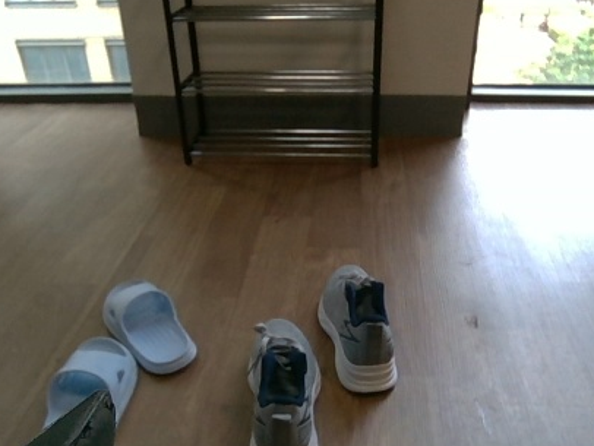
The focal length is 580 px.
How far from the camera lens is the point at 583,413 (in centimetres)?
74.9

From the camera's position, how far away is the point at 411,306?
3.213 feet

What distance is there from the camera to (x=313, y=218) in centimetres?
128.2

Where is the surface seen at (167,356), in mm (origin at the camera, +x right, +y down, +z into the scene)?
(-194, 200, 861)

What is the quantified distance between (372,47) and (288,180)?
18.29 inches

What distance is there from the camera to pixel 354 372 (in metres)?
0.807

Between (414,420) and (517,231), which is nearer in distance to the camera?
(414,420)

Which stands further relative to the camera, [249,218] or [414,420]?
[249,218]

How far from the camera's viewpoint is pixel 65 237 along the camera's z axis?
4.044 feet

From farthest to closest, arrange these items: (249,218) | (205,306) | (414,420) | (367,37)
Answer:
(367,37) > (249,218) > (205,306) > (414,420)

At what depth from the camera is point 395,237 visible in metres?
1.198

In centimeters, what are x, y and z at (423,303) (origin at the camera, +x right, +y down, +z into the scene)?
(21.7, 13.8, 98.7)

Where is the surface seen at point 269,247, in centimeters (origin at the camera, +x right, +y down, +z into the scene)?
(-5.4, 5.1, 117.2)

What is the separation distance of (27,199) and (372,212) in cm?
81.8

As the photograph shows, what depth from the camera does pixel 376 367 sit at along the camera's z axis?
0.805 meters

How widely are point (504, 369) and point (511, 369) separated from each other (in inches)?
0.42

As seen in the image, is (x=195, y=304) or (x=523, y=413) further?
(x=195, y=304)

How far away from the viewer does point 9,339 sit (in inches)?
36.72

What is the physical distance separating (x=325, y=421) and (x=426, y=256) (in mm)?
466

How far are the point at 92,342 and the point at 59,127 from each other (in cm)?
120.9

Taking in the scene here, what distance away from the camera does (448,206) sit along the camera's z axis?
1.318 m

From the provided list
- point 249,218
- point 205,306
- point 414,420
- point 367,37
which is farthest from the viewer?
point 367,37

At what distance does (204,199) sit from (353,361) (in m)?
0.688
